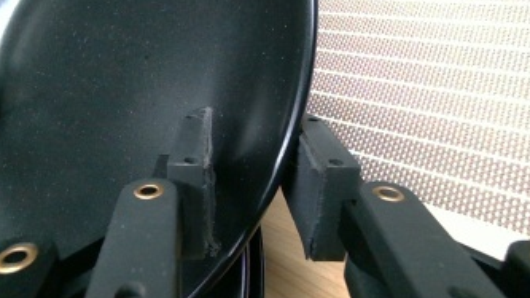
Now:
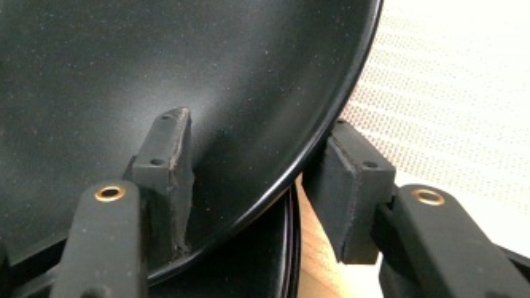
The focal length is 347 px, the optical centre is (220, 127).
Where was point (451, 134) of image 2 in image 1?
[426, 141]
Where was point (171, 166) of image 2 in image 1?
moved
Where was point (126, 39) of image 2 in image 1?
[103, 84]
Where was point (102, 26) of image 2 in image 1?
[82, 74]
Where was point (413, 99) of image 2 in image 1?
[388, 106]
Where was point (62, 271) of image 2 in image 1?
on the gripper
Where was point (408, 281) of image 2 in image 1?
on the gripper
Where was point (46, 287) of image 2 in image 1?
on the gripper
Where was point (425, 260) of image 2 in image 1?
on the gripper
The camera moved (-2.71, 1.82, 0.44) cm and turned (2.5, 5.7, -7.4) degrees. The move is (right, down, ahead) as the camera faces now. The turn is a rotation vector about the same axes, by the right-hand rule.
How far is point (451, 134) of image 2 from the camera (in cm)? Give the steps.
Match in image 1: (426, 141)
Lens distortion: small
Without the rotation = (426, 141) rotated by (-2.5, -5.7, 7.4) degrees = (378, 178)
Shift in x = 378 - 451 = -73 px
Pixels from centre = 378 - 220 = 158 px
Depth = (focal length × move right - pixels from centre × move ahead) / shift = (347 × (-2.71) - 158 × 0.44) / (-73) = (-940.37 - 69.52) / (-73) = -1009.89 / (-73) = 13.8 cm
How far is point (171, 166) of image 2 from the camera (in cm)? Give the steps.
Match in image 1: it moved, so can't triangulate
Estimated depth ≈ 7.0 cm
